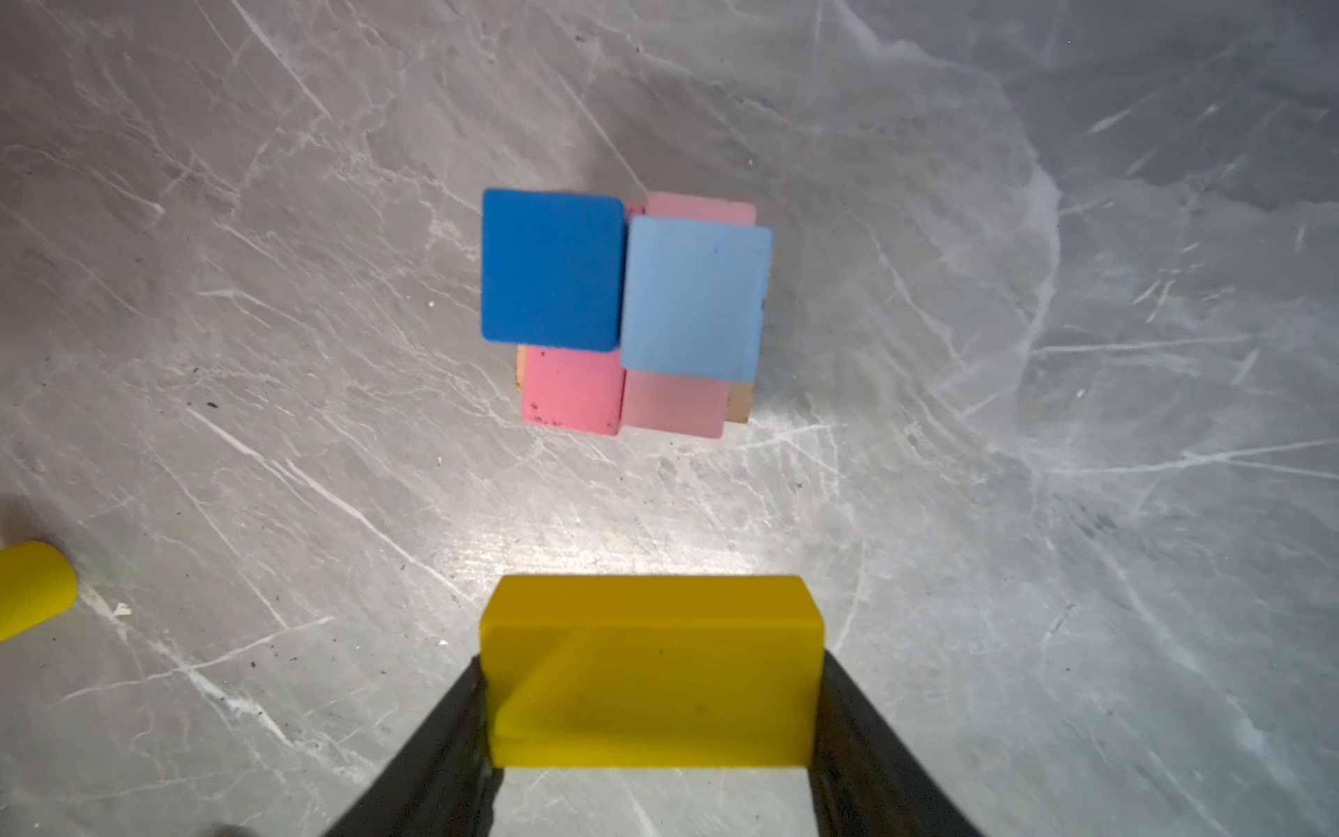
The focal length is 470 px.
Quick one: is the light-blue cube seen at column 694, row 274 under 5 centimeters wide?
Yep
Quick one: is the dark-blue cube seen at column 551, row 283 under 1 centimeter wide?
Nope
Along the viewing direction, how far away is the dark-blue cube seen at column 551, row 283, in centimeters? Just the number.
9.9
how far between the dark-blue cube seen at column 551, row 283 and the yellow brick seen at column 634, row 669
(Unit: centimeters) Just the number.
7.2
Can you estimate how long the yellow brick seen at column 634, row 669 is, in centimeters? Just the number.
6.0
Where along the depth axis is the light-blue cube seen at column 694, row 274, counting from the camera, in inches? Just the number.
3.8
